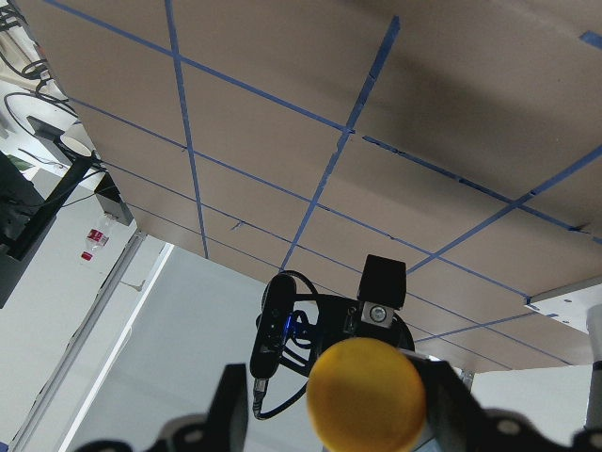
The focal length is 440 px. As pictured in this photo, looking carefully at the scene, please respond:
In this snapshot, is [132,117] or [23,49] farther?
[23,49]

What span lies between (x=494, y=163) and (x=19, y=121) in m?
1.238

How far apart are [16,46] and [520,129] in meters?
0.890

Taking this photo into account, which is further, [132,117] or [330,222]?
[330,222]

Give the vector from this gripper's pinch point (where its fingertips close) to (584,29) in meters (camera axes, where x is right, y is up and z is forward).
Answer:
(0.210, 0.212, 0.181)

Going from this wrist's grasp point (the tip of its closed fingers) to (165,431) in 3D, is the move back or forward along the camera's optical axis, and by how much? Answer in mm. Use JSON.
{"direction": "back", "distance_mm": 35}

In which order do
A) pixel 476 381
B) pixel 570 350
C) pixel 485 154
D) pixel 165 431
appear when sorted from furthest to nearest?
pixel 476 381 > pixel 570 350 > pixel 485 154 > pixel 165 431

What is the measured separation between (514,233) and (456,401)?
0.573 metres

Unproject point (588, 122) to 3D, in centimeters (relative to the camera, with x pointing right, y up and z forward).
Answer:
(27.3, 9.9, 41.7)

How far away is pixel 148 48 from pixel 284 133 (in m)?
0.208

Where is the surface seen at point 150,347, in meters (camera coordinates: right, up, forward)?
(-0.839, -0.667, 2.414)

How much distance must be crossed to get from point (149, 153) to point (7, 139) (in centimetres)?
83.4

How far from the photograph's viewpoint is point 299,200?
0.800 m

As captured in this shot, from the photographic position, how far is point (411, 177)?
23.85 inches

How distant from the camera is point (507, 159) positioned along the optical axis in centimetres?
50.3

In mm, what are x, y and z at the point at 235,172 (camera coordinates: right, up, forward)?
(-123, 97, 799)

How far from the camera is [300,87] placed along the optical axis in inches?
20.70

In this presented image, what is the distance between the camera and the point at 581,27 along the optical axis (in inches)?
13.41

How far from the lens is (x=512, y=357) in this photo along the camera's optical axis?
1.159 metres

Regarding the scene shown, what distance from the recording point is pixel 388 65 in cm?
44.6

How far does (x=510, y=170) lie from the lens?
0.519m

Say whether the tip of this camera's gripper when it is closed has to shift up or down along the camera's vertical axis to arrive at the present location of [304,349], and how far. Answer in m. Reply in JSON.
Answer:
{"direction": "down", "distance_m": 0.049}

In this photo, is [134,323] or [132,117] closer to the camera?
[132,117]

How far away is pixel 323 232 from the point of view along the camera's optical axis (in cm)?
88.8

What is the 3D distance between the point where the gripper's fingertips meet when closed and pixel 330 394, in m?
0.009

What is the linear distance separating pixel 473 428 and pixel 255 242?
101.1 cm

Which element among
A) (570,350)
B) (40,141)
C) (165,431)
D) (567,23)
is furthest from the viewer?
(40,141)
